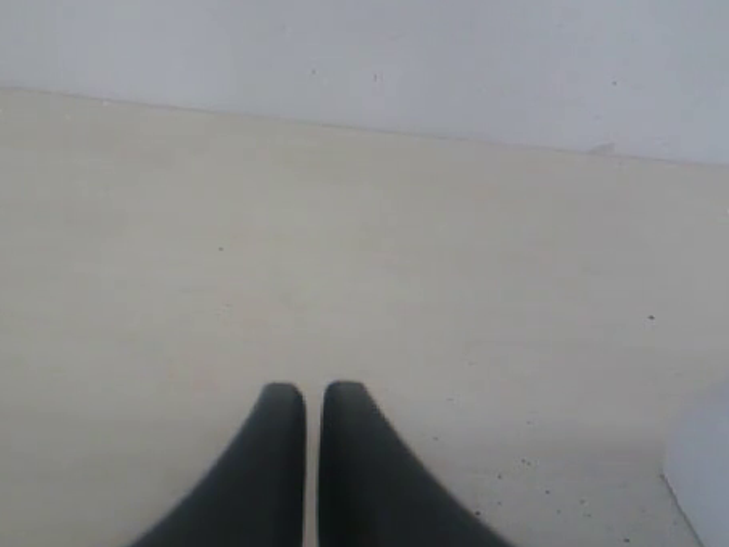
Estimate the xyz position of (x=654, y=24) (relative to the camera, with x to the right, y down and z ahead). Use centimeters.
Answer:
(19.6, -16.9, 55.4)

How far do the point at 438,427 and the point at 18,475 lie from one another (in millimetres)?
192

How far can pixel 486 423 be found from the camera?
39.6 centimetres

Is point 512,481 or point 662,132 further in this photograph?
point 662,132

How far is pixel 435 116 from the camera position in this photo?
0.58 metres

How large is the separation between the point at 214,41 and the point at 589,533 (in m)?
0.38

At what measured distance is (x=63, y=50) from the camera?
534 millimetres

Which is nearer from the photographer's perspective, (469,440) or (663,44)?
(469,440)

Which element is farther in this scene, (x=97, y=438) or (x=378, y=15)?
(x=378, y=15)

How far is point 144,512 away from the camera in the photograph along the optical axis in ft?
1.08

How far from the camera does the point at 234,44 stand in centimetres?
53.9

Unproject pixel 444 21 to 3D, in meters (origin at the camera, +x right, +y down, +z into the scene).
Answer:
(0.054, -0.170, 0.540)

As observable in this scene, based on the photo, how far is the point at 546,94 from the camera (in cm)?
57.8

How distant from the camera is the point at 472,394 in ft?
1.34

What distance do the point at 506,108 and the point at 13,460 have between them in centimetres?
40.7

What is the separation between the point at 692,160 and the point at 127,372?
456mm

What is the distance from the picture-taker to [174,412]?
14.57 inches

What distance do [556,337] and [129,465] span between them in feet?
0.79

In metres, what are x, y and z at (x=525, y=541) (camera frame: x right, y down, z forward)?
(0.069, 0.115, 0.349)

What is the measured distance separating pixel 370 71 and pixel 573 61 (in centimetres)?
14.1

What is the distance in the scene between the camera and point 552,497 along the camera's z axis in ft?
1.21
